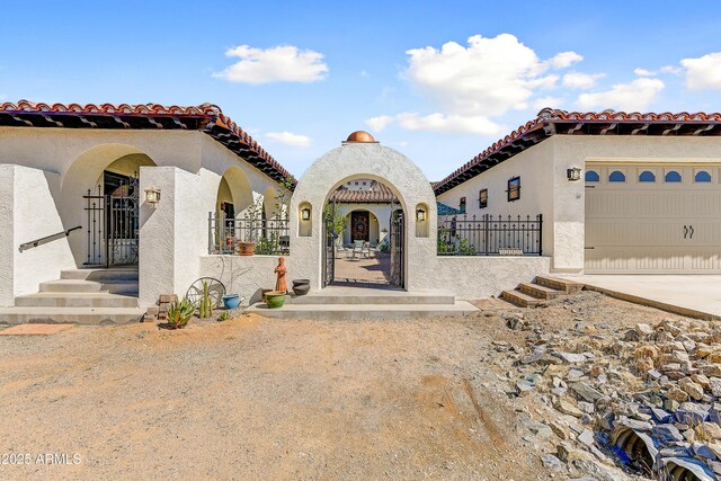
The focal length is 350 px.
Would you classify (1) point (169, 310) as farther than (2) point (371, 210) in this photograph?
No

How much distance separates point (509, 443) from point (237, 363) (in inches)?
149

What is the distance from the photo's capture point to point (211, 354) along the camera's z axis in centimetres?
553

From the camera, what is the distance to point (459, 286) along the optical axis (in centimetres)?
889

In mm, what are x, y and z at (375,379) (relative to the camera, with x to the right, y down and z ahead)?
(204, 1860, 4637)

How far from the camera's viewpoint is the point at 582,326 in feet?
19.1

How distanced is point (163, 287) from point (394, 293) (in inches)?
204

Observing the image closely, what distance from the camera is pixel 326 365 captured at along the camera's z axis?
509 cm

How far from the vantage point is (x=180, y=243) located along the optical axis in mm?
7668

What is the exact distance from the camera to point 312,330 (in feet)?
22.0

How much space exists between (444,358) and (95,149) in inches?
363

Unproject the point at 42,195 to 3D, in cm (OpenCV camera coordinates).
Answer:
(-724, -103, 786)

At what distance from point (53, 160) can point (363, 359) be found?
882 centimetres

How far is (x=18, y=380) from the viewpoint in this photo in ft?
15.1

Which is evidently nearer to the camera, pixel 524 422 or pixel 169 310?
pixel 524 422

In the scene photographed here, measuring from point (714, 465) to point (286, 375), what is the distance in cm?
426

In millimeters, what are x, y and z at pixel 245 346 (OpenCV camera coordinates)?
(-1968, 1804, 5887)

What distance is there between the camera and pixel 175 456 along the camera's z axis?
303 centimetres

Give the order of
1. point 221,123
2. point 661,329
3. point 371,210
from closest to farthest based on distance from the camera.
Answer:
point 661,329 < point 221,123 < point 371,210

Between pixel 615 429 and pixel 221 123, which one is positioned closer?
pixel 615 429

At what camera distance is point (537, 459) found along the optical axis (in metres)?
3.03

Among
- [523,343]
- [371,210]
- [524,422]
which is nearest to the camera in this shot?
[524,422]

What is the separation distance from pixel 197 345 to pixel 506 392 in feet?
16.0
